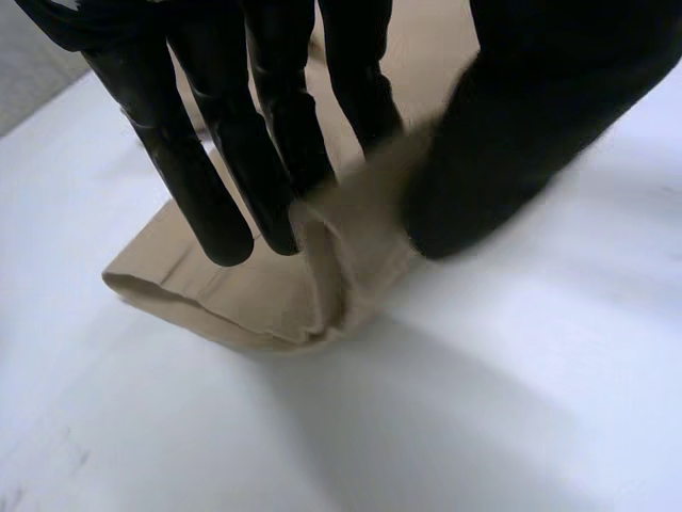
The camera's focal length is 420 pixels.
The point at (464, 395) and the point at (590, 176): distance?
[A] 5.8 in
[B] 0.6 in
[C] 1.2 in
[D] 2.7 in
A
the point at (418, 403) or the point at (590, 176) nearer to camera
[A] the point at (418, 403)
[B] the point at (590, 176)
A
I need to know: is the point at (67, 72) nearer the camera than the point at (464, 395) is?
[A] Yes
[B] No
B
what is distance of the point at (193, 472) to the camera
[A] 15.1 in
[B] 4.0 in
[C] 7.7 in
C
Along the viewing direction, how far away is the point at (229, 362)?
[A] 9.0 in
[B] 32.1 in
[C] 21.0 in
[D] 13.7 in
A
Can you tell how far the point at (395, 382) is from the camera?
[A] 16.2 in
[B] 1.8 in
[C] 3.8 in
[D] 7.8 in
D
